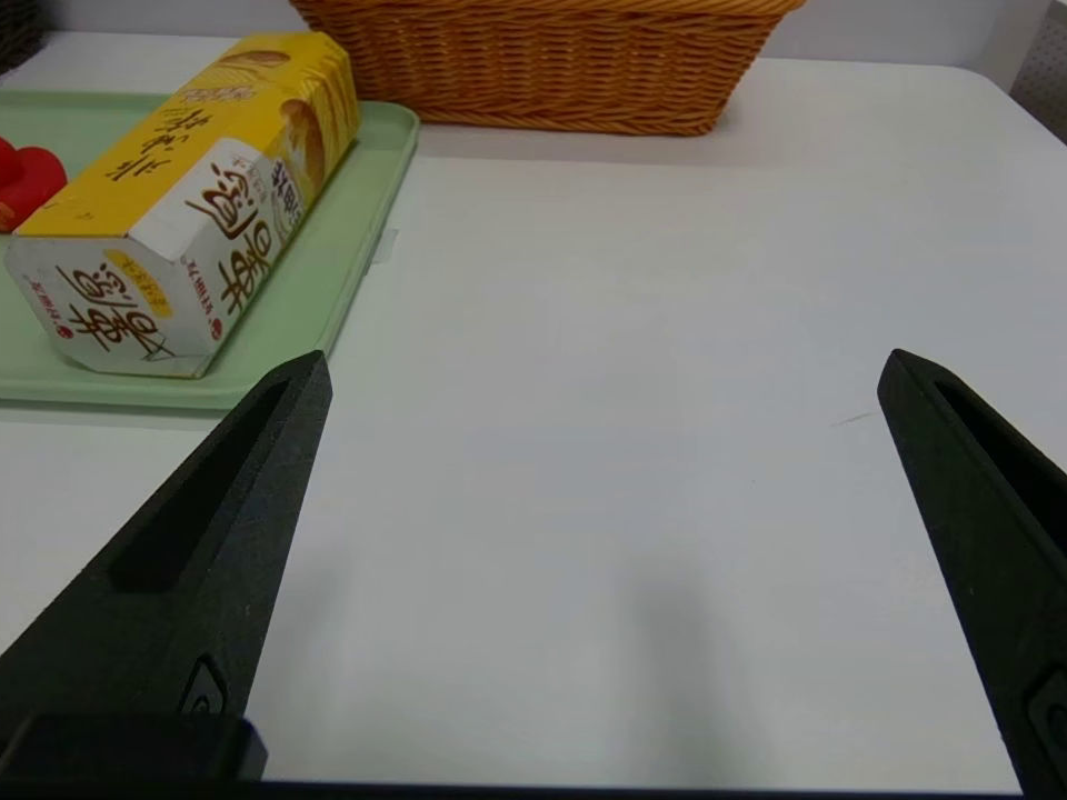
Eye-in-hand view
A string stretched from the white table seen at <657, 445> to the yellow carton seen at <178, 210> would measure 0.184m.
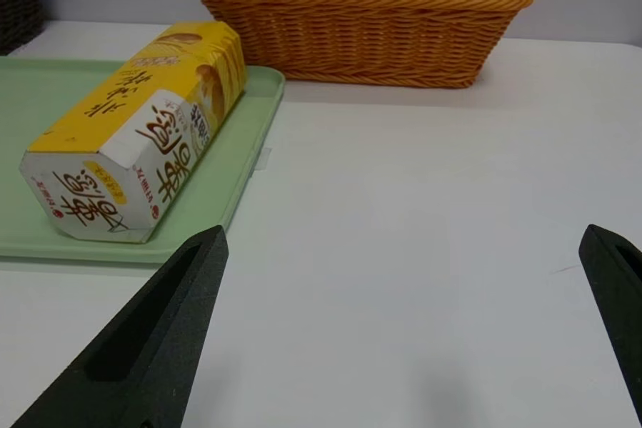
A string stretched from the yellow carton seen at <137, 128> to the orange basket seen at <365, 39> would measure 0.234m.
